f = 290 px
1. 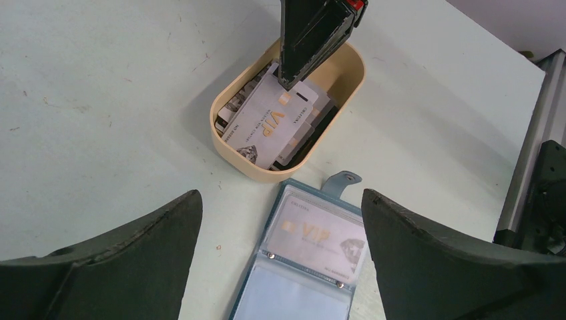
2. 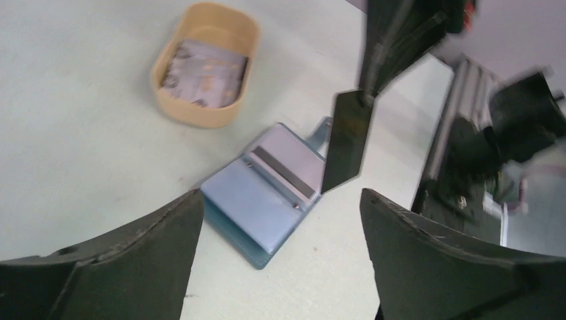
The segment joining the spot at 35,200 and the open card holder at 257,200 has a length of 0.203 m.
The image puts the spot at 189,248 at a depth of 0.125 m.
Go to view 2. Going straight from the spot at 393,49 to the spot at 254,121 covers 0.207 m.
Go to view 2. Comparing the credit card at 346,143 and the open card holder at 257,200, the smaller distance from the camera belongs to the credit card.
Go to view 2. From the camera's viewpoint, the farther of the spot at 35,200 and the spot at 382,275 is the spot at 35,200.
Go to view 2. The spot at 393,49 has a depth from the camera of 0.205 m.
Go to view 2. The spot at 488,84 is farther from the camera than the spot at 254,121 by 0.222 m.
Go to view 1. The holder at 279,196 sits 0.281 m from the camera.
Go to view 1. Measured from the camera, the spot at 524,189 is 0.363 m away.
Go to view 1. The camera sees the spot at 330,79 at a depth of 0.350 m.
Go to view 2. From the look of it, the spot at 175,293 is 0.110 m from the camera.
